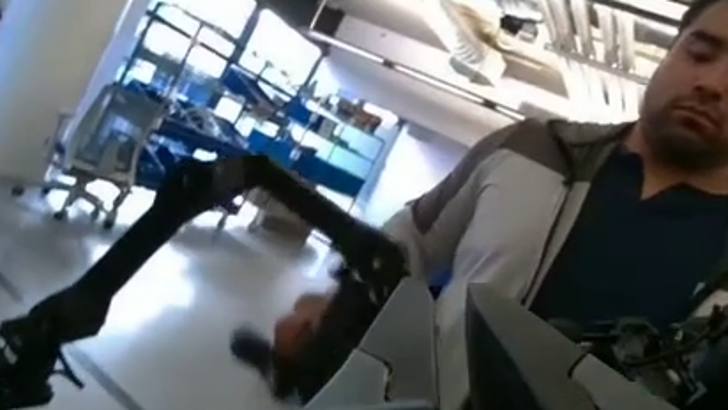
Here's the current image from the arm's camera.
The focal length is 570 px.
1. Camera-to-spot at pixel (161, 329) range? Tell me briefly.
It's 10.6 ft away.
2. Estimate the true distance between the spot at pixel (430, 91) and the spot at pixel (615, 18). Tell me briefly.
Roughly 7.4 ft.
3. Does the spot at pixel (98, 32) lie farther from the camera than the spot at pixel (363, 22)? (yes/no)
No.
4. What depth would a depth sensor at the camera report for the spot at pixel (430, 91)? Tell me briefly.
Its depth is about 17.6 ft.
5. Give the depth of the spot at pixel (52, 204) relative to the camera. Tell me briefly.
It's about 13.9 ft away.
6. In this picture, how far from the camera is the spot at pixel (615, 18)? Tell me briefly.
10.8 ft from the camera.
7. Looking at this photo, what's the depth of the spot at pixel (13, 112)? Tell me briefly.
Approximately 13.8 ft.
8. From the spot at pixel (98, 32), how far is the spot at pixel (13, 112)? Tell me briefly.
2.6 ft
